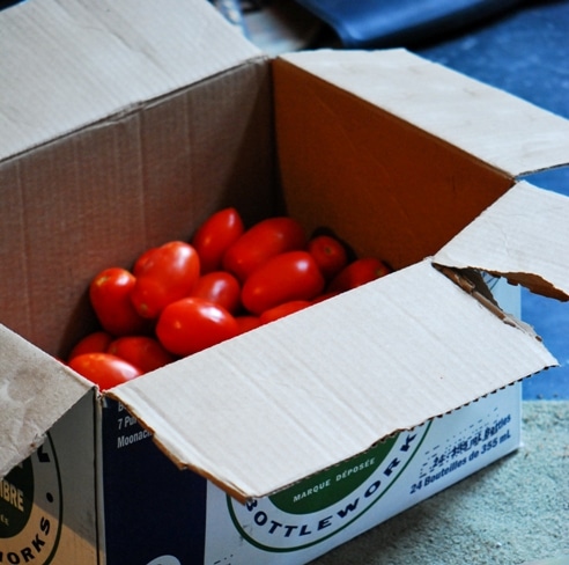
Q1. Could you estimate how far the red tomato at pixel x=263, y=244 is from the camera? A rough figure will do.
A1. That's 1.6 m.

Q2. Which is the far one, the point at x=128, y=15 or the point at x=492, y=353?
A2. The point at x=128, y=15, by depth.

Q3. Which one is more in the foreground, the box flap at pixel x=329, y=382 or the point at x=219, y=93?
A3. The box flap at pixel x=329, y=382 is closer to the camera.

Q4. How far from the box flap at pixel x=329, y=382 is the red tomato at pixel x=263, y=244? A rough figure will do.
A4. About 0.4 m.

